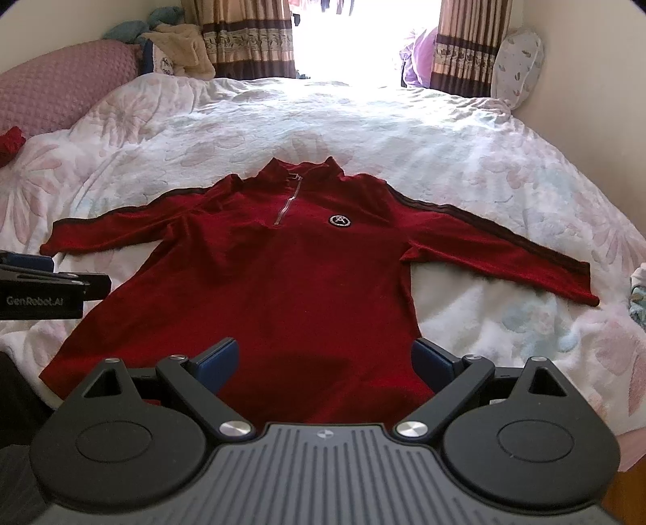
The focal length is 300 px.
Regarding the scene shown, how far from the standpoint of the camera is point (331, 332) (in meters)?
0.320

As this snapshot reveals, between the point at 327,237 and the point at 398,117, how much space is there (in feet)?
2.286

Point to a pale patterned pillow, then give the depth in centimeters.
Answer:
[516, 65], 135.5 centimeters

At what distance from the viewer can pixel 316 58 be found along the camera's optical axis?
2008mm

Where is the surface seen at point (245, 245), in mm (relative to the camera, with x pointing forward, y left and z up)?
(425, 110, 35)

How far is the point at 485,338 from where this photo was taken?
0.999ft

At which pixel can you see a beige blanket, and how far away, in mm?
[186, 44], 1281 mm

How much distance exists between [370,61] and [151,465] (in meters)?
2.797

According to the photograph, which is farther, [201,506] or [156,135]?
[156,135]

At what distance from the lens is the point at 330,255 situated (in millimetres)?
409

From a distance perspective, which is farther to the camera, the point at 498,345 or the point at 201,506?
the point at 498,345

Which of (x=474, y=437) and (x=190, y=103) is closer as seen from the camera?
(x=474, y=437)

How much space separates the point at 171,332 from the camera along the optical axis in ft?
1.038

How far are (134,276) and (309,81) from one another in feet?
4.308

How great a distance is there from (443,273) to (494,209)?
230 millimetres

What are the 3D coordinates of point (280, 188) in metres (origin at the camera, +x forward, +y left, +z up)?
(0.552, 0.079, 0.153)

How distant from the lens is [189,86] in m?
1.135

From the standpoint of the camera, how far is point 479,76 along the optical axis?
5.254ft

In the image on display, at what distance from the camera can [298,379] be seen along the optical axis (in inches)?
10.89
